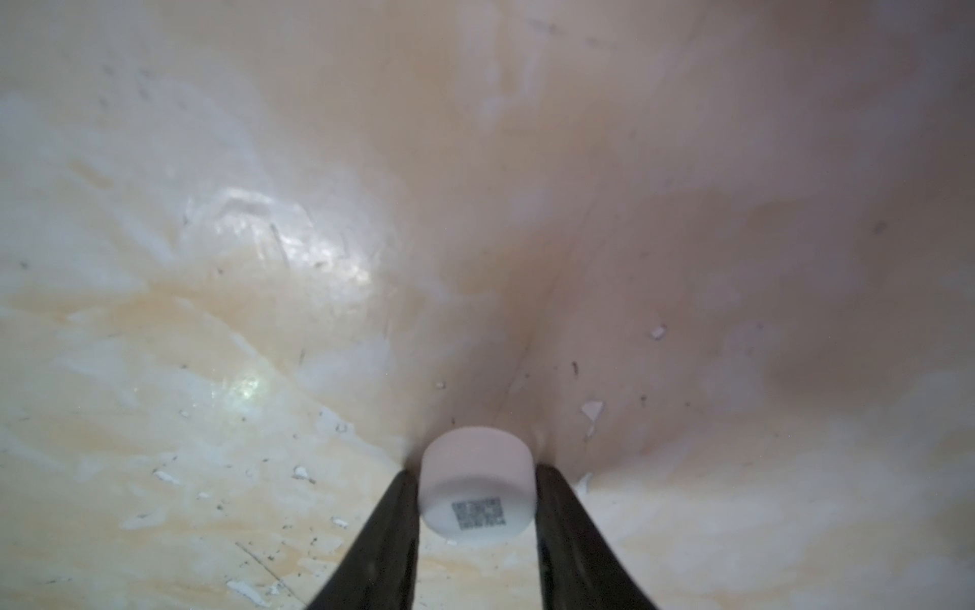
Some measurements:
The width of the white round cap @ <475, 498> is 2.8 cm.
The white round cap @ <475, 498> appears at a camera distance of 8.0 cm.
